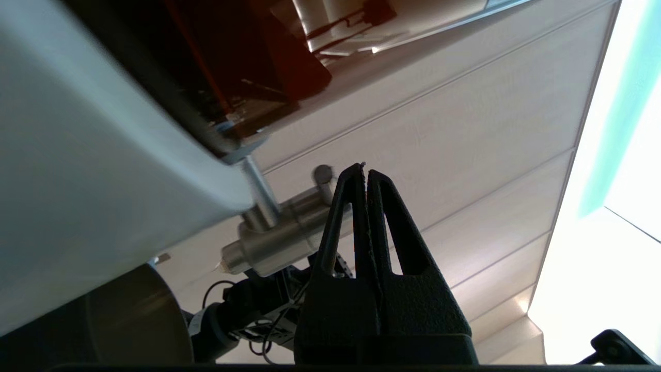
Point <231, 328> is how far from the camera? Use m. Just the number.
0.494
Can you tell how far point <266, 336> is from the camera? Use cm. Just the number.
49.3
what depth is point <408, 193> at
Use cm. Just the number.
136.3
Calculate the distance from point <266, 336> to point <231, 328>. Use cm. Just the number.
5.2
